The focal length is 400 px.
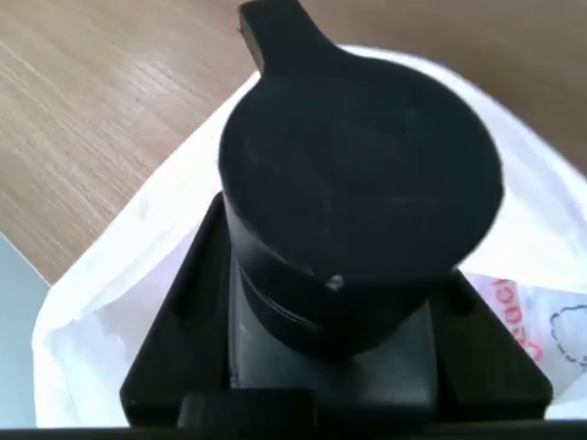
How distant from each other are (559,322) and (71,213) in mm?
349

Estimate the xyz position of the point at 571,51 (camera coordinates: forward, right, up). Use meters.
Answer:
(0.304, 0.206, 0.125)

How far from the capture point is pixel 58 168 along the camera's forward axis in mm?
337

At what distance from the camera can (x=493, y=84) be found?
306 mm

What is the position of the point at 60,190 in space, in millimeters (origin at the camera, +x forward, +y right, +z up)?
(331, -202, 26)

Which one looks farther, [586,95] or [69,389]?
[586,95]

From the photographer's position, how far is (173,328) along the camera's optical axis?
7.6 centimetres

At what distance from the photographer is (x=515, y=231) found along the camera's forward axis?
189 millimetres

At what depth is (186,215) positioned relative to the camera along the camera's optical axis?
0.239m

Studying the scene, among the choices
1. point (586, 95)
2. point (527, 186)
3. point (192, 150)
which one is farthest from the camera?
point (586, 95)

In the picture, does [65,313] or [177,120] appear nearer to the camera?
[65,313]

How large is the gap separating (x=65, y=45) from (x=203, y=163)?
0.257m

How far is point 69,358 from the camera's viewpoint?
0.218m

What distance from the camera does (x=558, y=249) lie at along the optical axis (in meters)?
0.194

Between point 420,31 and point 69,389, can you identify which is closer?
point 69,389

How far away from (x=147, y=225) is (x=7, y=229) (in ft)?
0.607

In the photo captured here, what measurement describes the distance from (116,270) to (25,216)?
0.164 metres

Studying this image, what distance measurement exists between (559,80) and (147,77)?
33.0 centimetres

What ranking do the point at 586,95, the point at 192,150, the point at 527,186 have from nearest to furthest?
the point at 527,186 → the point at 192,150 → the point at 586,95

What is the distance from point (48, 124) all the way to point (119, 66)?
8.4 centimetres

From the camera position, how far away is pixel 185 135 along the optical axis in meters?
0.327

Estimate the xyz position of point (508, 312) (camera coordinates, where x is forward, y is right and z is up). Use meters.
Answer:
(0.244, 0.127, -0.055)

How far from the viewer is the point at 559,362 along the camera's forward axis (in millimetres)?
209
